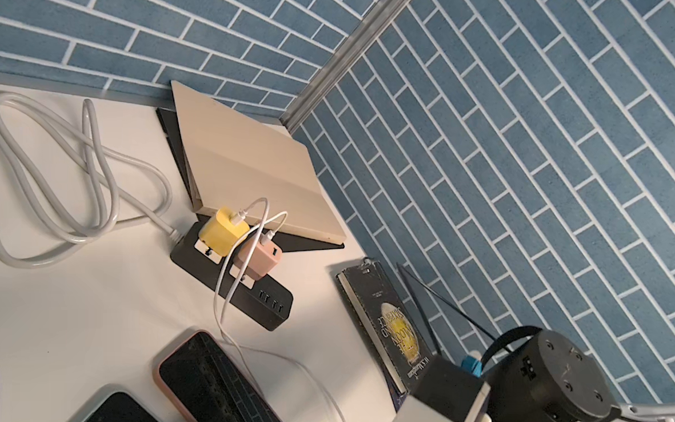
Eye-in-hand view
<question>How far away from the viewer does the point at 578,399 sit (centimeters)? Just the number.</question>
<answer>21.3</answer>
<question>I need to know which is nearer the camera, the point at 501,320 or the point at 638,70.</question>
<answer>point at 638,70</answer>
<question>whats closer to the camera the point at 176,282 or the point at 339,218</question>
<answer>point at 176,282</answer>
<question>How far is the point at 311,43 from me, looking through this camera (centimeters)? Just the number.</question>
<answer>75.5</answer>
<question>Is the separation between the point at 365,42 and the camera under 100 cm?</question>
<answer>yes</answer>
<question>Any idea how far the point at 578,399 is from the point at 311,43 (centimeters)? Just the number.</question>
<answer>69.8</answer>
